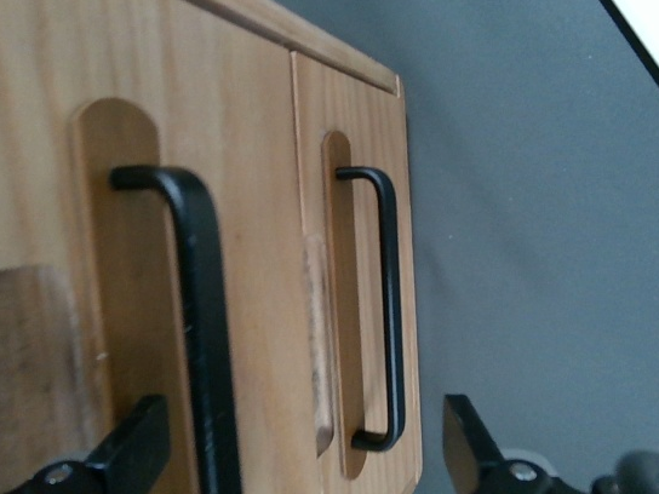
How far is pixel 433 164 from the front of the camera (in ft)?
1.222

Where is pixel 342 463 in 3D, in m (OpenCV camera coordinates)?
(0.007, 0.129, 0.277)

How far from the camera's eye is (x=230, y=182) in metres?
0.191

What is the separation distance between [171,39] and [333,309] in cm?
16.0

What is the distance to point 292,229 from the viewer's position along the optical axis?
0.758 feet

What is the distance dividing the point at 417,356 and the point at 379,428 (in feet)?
0.290

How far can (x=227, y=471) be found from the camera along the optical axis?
13.8cm

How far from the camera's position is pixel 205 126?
0.179 metres

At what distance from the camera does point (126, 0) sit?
0.150m

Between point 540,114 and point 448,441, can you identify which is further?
point 540,114

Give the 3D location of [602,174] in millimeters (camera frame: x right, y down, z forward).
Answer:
(187, -50, 317)

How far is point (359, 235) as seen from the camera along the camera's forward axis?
11.59 inches

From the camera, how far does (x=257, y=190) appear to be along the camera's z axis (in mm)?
207

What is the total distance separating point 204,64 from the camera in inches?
7.07

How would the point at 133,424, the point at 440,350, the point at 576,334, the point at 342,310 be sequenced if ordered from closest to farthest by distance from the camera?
the point at 133,424
the point at 342,310
the point at 576,334
the point at 440,350

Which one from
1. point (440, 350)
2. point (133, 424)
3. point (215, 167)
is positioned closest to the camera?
point (133, 424)

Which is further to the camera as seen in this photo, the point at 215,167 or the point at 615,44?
the point at 615,44

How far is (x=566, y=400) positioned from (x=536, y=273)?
98mm

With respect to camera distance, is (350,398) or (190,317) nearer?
(190,317)

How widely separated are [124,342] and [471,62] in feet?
1.030

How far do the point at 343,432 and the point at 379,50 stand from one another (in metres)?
0.293

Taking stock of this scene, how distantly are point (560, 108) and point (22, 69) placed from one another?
320mm

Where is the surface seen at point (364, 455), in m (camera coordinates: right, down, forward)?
(0.022, 0.136, 0.304)
